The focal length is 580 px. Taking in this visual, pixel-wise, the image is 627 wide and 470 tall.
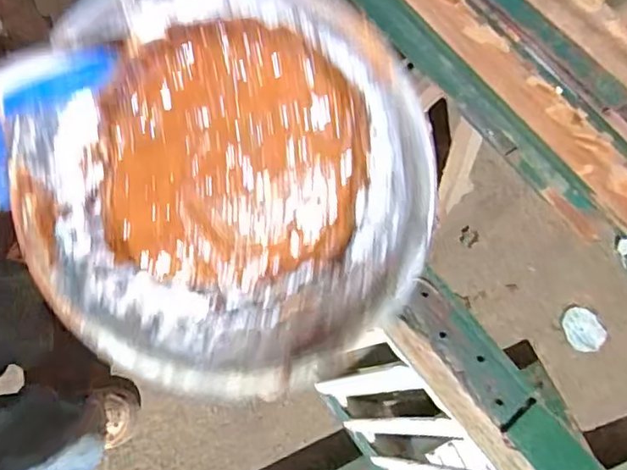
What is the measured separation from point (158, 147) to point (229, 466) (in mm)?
1098

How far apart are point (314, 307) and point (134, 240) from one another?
11.7cm

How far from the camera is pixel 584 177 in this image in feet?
2.470

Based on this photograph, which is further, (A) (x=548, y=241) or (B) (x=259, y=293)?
(A) (x=548, y=241)

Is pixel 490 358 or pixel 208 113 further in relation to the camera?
pixel 490 358

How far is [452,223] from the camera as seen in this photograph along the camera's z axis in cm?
149.3

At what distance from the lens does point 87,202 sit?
1.086 feet

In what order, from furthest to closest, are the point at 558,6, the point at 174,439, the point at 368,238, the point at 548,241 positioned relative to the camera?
the point at 548,241 > the point at 174,439 > the point at 558,6 > the point at 368,238

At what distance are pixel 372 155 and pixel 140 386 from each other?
1101 millimetres

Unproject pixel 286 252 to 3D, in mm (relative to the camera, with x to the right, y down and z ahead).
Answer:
(-18, 10, 363)

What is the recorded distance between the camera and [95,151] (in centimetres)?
33.3

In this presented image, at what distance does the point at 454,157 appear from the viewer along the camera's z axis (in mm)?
1318

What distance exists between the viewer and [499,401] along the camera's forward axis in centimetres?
39.9

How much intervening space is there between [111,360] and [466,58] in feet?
2.077

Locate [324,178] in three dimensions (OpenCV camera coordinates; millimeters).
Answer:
(5, -35, 347)

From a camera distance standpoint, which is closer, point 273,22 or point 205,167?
point 273,22

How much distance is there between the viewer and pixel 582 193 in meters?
0.759

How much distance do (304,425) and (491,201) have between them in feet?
2.418

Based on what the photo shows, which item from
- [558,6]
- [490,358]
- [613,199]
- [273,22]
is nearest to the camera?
[273,22]

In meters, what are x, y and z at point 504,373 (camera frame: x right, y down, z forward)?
(0.117, 0.085, 0.405)

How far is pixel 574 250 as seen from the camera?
1552mm

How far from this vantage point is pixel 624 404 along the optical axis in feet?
4.869
